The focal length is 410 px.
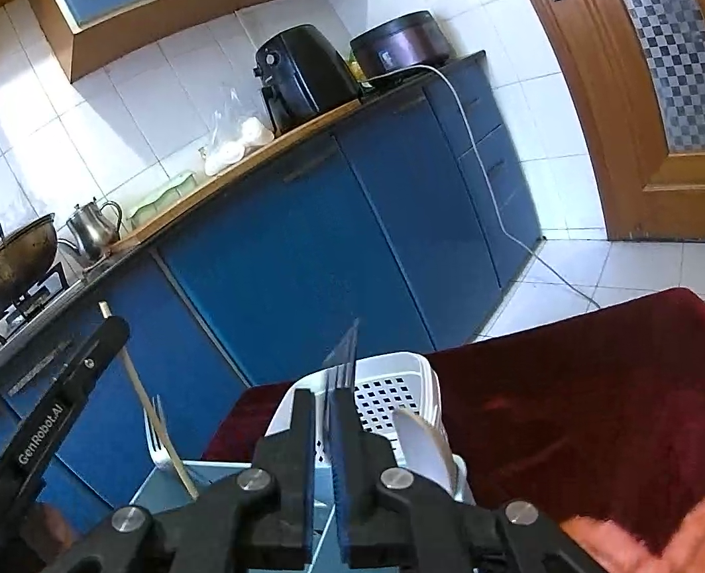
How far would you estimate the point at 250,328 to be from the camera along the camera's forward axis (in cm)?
76.1

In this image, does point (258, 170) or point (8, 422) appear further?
point (258, 170)

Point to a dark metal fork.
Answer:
(341, 362)

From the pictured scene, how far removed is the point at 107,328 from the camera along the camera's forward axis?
0.198 m

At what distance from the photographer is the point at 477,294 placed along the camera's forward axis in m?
1.238

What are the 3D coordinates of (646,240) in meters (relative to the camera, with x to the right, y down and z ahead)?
(1.066, -0.172, 1.180)

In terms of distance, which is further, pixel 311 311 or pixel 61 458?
pixel 311 311

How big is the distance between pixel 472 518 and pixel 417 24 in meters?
1.363

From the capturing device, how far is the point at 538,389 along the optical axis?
0.313 meters

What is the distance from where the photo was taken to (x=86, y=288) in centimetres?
55.3

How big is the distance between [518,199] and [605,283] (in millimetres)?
443

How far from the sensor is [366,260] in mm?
938

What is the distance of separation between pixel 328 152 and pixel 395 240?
27.4 cm

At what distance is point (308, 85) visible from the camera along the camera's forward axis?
1008mm

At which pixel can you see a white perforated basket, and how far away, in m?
(394, 388), 0.317 m

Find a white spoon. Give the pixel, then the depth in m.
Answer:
(424, 448), 0.126 m

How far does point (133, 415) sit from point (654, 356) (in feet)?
2.466

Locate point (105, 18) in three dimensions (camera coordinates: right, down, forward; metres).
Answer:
(-0.569, -0.654, 0.677)

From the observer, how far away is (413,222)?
1.034m
